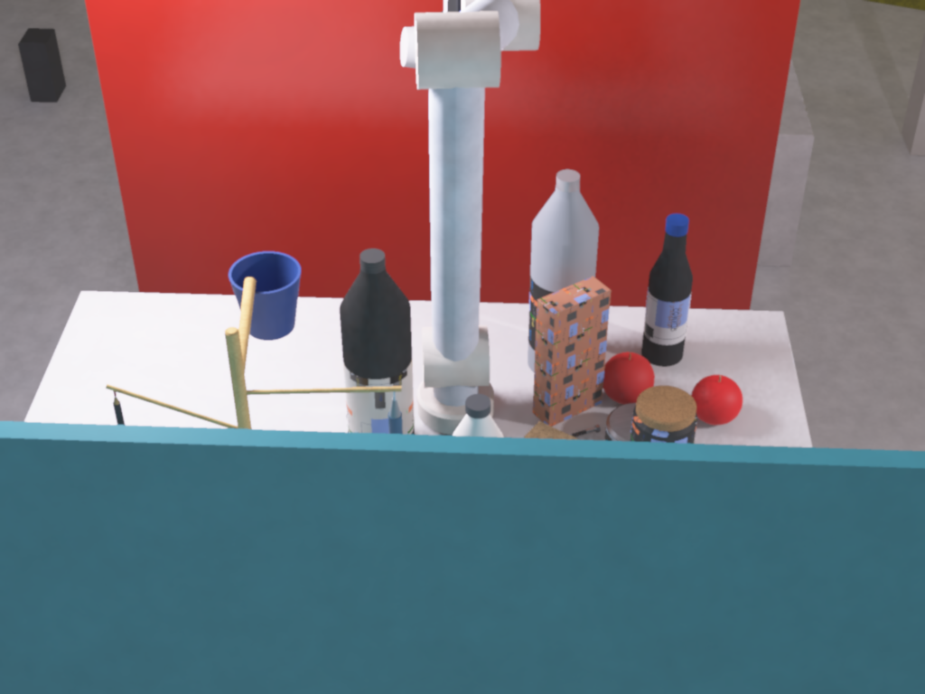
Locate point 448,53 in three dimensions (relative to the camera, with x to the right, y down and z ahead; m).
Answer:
(-0.014, -0.303, 1.432)

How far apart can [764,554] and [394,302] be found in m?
0.64

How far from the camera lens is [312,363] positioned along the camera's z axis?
197.7 cm

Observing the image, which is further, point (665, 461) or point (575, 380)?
point (575, 380)

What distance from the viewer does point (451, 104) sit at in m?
1.49

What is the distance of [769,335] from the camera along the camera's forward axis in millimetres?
2025

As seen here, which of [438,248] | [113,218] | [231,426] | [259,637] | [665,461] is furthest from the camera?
[113,218]

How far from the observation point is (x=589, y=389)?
1.88m

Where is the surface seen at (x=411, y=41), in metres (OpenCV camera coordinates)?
(-0.070, -0.421, 1.907)

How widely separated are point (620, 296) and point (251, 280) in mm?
972

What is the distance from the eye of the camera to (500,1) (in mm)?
1572

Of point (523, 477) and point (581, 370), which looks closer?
point (523, 477)

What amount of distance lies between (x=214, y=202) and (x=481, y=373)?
752 mm

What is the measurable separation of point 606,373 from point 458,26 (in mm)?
612

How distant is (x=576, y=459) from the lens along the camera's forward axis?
1108 millimetres

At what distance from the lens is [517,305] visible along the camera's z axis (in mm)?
2081

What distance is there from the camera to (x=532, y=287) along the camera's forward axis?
1.88 m
